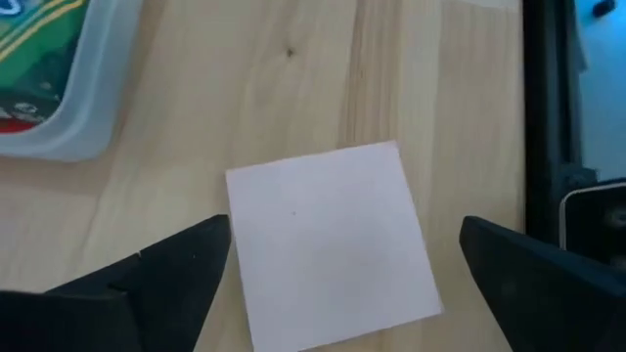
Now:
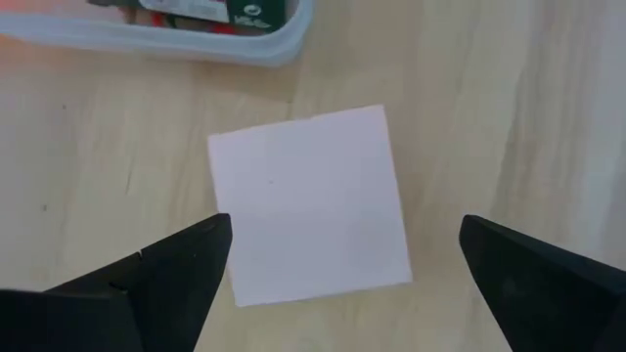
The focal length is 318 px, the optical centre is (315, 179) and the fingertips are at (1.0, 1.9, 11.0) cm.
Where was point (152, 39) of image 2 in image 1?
out of view
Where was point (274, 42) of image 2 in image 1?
[46, 136]
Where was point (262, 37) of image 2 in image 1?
[31, 131]
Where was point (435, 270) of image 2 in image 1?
out of view
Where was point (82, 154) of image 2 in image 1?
out of view
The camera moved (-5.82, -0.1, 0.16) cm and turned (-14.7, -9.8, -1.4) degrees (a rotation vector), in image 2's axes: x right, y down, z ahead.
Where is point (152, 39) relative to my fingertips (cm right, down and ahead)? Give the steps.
Match in image 1: out of view, so can't triangulate
Depth by eye ~ 11.0 cm
Right of the camera = (x - centre x) * depth / focal length = (152 - 315) * 11.0 / 318 = -5.6 cm
Down from the camera = (y - centre y) * depth / focal length = (39 - 179) * 11.0 / 318 = -4.8 cm
From the fingertips = (right, down, depth) - fingertips = (-5.6, -4.8, 11.0) - (1.0, 1.9, 11.0) = (-6.6, -6.7, 0.0) cm
Would closing now pinch that exact spot? no
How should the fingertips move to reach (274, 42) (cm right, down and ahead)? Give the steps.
Match in image 1: (46, 136)
Lens distortion: small
Corrected for the turn = (46, 136) rotated by (14.7, 9.8, 1.4) degrees = (116, 53)
Disparity in x = 116 - 274 = -158 px
Pixels from centre = 116 - 315 = -199 px
Depth = (focal length * move right - pixels from centre * move ahead) / disparity = (318 * (-5.82) - (-199) * 0.16) / (-158) = (-1850.76 - (-31.84)) / (-158) = -1818.92 / (-158) = 11.5 cm
Right of the camera = (x - centre x) * depth / focal length = (274 - 315) * 11.5 / 318 = -1.5 cm
Down from the camera = (y - centre y) * depth / focal length = (42 - 179) * 11.5 / 318 = -5.0 cm
From the fingertips = (right, down, depth) - fingertips = (-1.5, -5.0, 11.5) - (1.0, 1.9, 11.0) = (-2.5, -6.9, 0.5) cm
Would closing now pinch that exact spot? no
